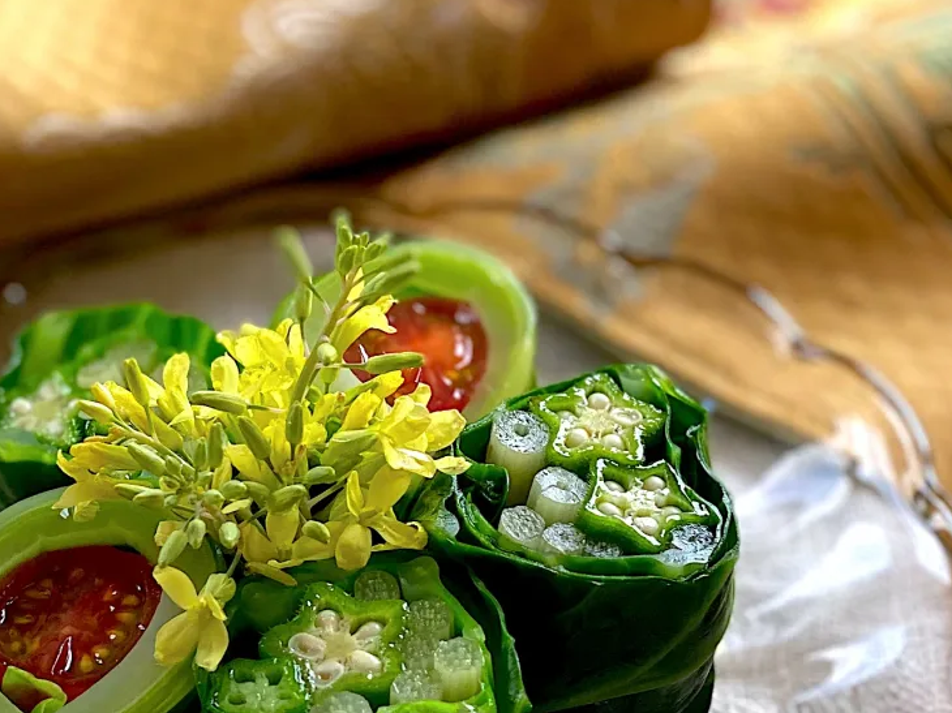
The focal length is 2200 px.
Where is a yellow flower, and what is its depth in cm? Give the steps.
Location: (373, 518)
Endpoints: (347, 570), (398, 471)
Span in the image = sqrt((398 - 347)**2 + (570 - 471)**2) = 111 px
Actual span ~ 1.2 cm
Depth = focal length * actual span / span in the image = 2200 * 1.2 / 111 = 23.8 cm
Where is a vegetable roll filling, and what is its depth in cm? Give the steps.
Location: (364, 673)
Endpoints: (210, 701), (484, 649)
Span in the image = sqrt((484 - 210)**2 + (701 - 649)**2) = 279 px
Actual span ~ 2.9 cm
Depth = focal length * actual span / span in the image = 2200 * 2.9 / 279 = 22.9 cm
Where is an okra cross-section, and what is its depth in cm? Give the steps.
Location: (342, 641)
Endpoints: (271, 628), (399, 656)
Span in the image = sqrt((399 - 271)**2 + (656 - 628)**2) = 131 px
Actual span ~ 1.4 cm
Depth = focal length * actual span / span in the image = 2200 * 1.4 / 131 = 23.5 cm
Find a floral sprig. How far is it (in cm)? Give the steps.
Location: (271, 443)
Endpoints: (154, 572), (412, 271)
Span in the image = sqrt((412 - 154)**2 + (572 - 271)**2) = 396 px
Actual span ~ 4.2 cm
Depth = focal length * actual span / span in the image = 2200 * 4.2 / 396 = 23.3 cm
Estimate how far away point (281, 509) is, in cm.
22.8
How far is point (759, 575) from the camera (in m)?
0.292
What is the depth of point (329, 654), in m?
0.229
